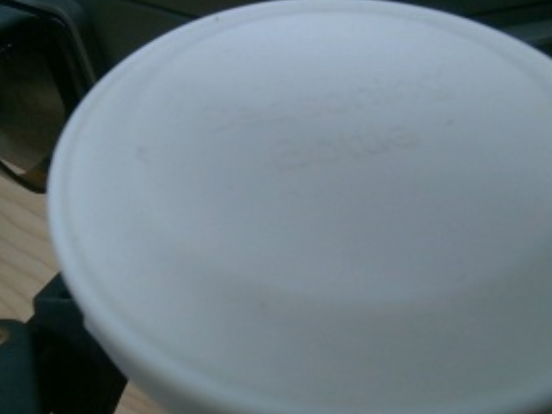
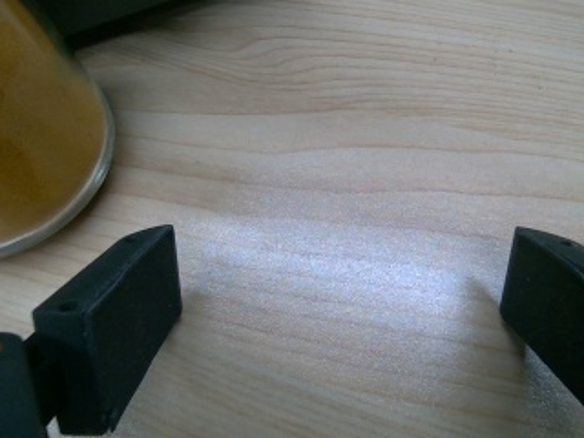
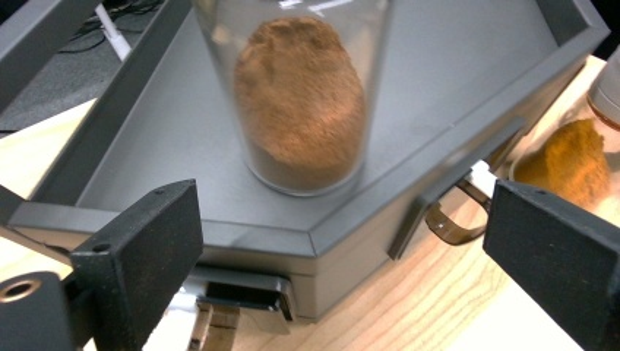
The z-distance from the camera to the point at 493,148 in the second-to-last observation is 10 cm.
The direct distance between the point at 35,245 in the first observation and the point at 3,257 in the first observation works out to 1 cm.
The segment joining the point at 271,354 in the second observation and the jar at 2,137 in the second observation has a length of 6 cm.
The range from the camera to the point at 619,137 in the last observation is 18 cm.
